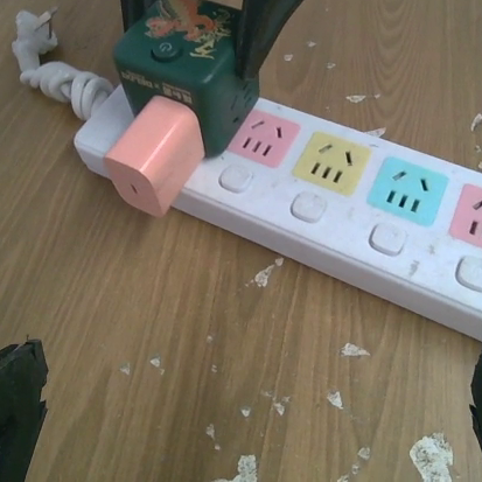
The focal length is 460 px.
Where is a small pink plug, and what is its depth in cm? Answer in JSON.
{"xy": [154, 158], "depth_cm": 20.3}
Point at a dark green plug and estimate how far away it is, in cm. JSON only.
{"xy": [175, 55], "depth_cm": 20.8}
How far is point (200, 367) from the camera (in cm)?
22.5
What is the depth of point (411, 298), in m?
0.215
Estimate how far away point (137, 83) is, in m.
0.219
